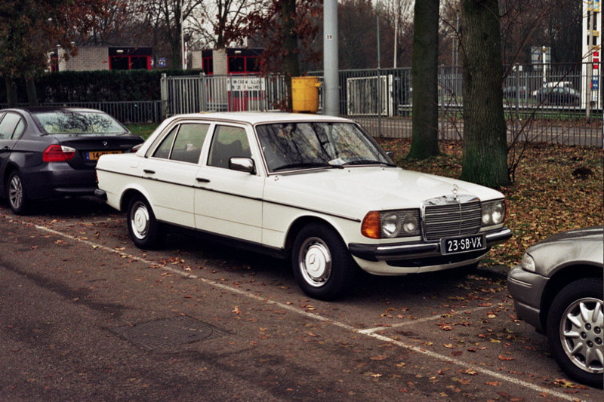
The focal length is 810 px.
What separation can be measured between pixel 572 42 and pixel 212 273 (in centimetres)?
4215

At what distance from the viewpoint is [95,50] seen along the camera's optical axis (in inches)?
1791

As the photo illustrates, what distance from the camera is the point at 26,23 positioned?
78.1ft

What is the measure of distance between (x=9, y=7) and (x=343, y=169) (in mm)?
18669

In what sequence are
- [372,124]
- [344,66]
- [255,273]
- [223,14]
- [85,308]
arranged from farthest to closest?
[344,66] → [223,14] → [372,124] → [255,273] → [85,308]

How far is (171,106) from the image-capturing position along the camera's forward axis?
101 feet

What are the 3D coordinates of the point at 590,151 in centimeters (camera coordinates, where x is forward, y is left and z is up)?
(1758, -624, 106)

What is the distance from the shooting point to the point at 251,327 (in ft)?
21.2

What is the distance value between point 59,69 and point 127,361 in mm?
42769

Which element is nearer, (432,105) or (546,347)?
(546,347)

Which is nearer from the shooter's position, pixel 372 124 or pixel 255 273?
pixel 255 273

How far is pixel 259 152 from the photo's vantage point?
8.07m

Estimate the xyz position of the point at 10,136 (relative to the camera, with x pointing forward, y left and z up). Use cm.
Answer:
(1268, 455, 100)

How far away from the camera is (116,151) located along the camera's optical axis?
12.1 metres

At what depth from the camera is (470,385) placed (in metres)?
5.18

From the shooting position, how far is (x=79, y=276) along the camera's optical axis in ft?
27.2

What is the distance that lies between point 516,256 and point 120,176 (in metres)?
4.78

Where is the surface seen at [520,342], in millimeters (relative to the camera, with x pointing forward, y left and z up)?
(6184, -1665, -1082)

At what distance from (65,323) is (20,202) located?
6226 mm

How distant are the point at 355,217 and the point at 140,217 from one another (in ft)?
12.0

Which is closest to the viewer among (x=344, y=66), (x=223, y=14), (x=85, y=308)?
(x=85, y=308)

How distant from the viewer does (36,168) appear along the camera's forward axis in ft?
39.0
